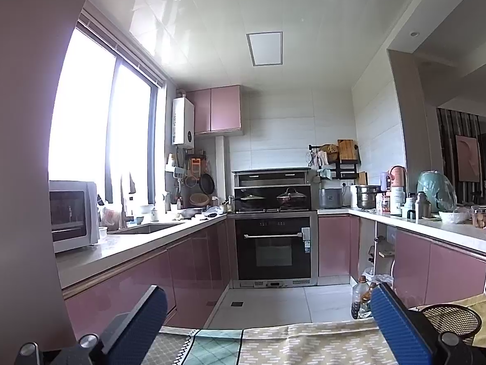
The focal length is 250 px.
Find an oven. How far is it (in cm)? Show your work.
Pixel: (274, 244)
Edge pixels: (235, 250), (317, 248)
Apparent size = sqrt((317 - 235)^2 + (250 - 248)^2) = 82 px
Actual size ≈ 84.0 cm
Distance from the camera = focal length * actual size / apparent size = 250 * 84.0 / 82 = 256.1 cm
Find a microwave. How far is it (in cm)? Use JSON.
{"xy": [73, 200], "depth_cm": 71.7}
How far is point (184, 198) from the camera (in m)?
2.720
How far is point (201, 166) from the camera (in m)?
2.951
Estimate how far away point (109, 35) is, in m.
1.236
